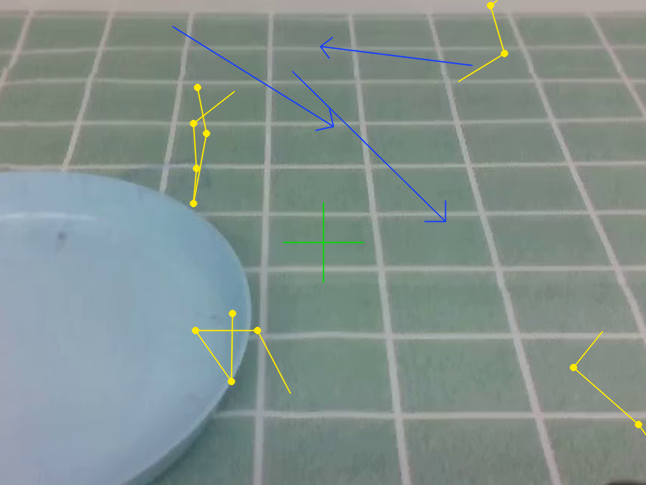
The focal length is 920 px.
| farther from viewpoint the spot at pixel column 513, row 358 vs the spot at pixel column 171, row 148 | the spot at pixel column 171, row 148 |
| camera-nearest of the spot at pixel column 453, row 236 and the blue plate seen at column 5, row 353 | the blue plate seen at column 5, row 353 |
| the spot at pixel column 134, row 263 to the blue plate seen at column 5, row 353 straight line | 6.7 centimetres |
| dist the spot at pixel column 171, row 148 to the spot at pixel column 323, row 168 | 7.8 centimetres |
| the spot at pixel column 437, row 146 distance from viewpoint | 47.0 centimetres |
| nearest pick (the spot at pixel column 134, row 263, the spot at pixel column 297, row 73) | the spot at pixel column 134, row 263 |
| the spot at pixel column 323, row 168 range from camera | 45.1 centimetres |
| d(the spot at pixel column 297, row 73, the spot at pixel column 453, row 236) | 16.8 centimetres |
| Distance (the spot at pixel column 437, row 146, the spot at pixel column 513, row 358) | 15.3 centimetres |
